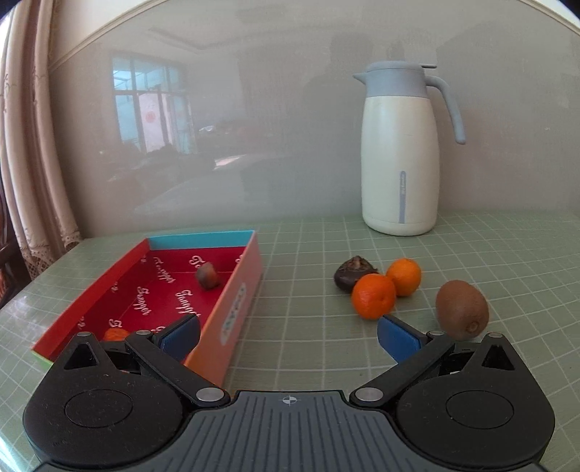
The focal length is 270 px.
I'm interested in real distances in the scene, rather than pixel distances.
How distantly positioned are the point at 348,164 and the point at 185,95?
1.130ft

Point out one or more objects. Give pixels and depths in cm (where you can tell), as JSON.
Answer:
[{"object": "cream thermos jug", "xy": [398, 153], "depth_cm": 33.3}, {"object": "green grid tablecloth", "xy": [362, 348], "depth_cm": 21.3}, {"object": "kiwi", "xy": [462, 309], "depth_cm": 18.0}, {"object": "dark fruit", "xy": [350, 275]}, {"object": "open red box", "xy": [159, 290], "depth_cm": 31.9}]

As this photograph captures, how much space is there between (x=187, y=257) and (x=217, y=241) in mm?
52

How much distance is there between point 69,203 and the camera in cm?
53.3

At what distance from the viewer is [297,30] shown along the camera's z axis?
0.364 meters

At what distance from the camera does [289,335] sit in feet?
0.783

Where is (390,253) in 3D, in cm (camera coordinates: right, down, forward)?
(13.4, 0.3, 34.7)

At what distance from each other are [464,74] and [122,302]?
666 millimetres

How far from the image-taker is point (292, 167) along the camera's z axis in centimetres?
48.2

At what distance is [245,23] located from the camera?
0.363 metres

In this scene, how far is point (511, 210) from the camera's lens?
421 mm

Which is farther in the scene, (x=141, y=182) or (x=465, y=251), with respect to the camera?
(x=141, y=182)

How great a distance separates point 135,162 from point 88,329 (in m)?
0.420

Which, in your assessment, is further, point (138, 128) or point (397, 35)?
point (138, 128)

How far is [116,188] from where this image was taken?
1.757 feet

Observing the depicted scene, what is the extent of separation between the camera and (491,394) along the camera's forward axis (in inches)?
1.96

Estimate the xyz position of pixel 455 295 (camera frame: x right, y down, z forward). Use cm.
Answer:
(13.6, 3.5, 19.1)

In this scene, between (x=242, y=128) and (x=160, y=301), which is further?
(x=242, y=128)
